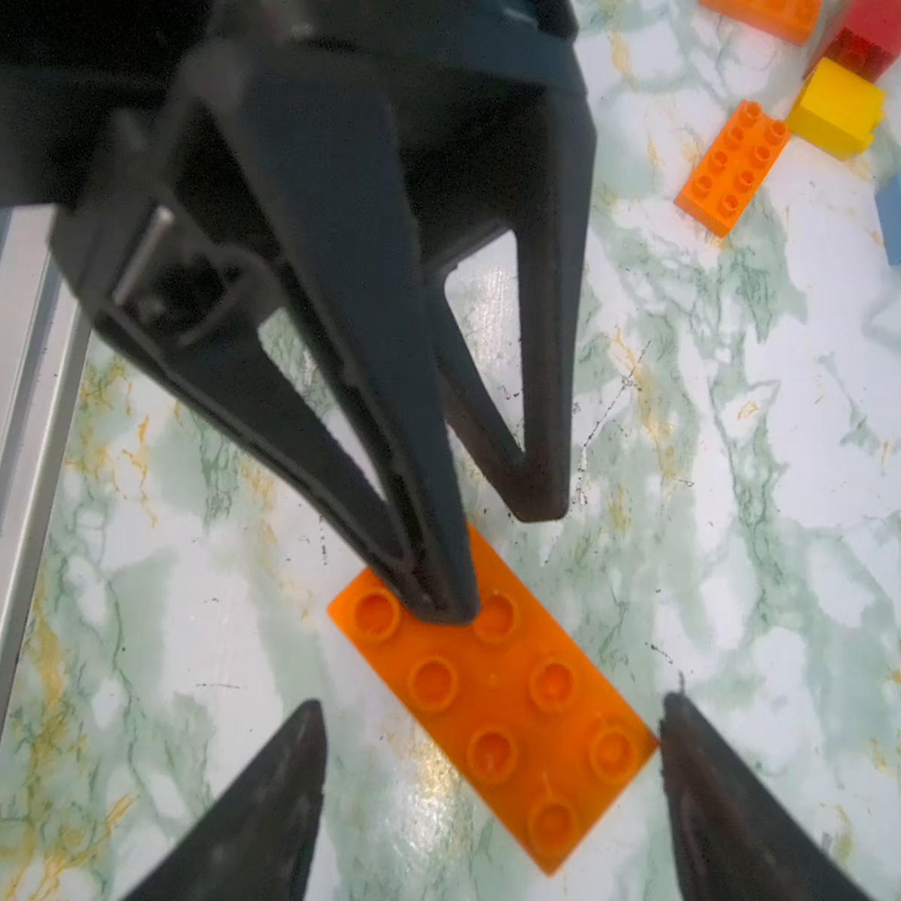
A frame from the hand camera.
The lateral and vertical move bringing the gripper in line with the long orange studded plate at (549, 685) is 0.8 cm right and 0.7 cm up.
